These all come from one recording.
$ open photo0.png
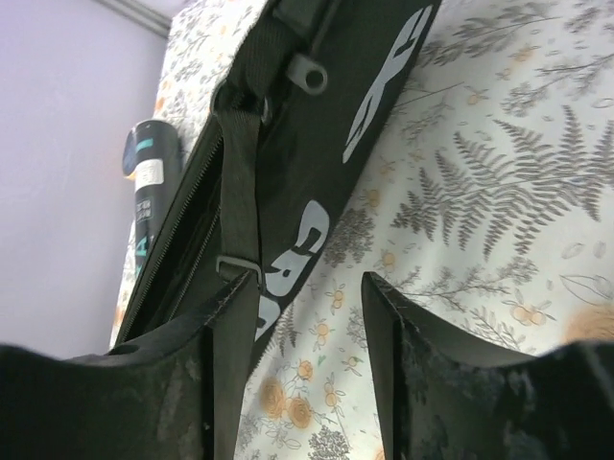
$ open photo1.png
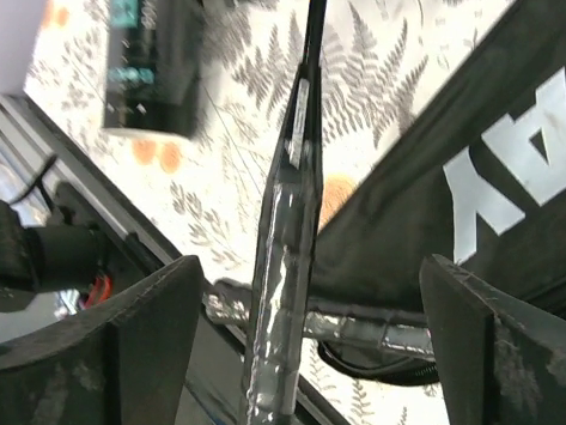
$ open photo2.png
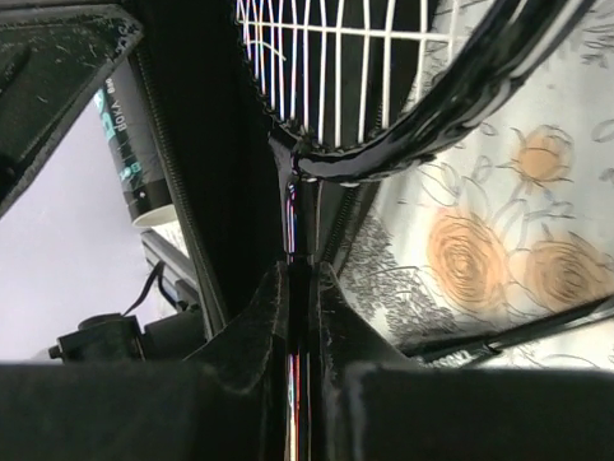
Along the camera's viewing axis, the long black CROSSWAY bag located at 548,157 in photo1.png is 22 centimeters out.
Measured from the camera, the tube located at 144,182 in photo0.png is 55 centimeters away.
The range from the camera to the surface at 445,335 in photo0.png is 8 centimeters.
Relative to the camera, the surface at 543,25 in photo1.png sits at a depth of 22 centimeters.
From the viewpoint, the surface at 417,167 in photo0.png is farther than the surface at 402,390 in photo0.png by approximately 23 centimeters.
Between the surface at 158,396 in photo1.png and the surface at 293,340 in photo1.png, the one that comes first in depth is the surface at 158,396 in photo1.png.
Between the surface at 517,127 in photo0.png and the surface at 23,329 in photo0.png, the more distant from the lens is the surface at 23,329 in photo0.png.
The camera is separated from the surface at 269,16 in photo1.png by 34 centimeters.
